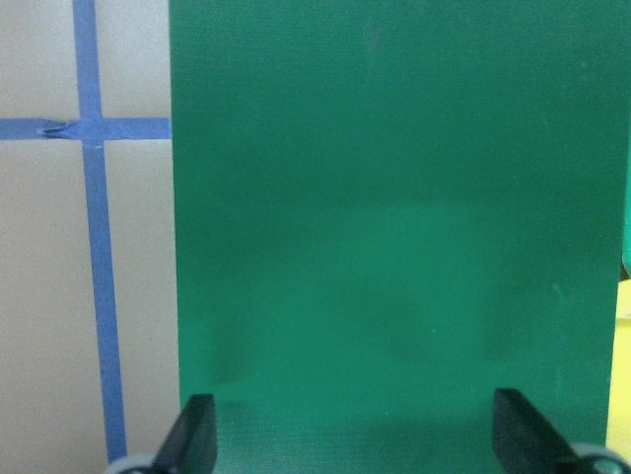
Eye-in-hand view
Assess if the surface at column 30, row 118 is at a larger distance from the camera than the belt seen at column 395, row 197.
Yes.

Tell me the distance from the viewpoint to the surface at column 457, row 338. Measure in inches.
6.1 in.

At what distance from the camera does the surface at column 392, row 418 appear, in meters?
0.157 m, roughly.

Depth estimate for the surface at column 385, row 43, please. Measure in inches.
Around 5.7 in.

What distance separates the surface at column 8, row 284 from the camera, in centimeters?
Approximately 22.3 cm.

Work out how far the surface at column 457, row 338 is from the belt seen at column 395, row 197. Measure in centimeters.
It's about 5.2 cm.

